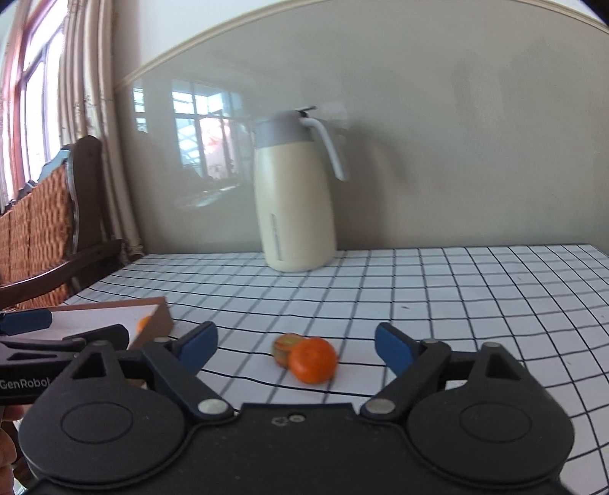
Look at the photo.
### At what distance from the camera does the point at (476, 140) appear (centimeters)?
42.6 cm

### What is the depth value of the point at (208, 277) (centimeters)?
52.4 cm

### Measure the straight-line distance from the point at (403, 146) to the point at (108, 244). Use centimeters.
78.7 cm

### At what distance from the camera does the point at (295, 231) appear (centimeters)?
46.0 cm

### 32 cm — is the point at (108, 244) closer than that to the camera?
No

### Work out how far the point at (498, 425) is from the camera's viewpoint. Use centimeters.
4.3 cm

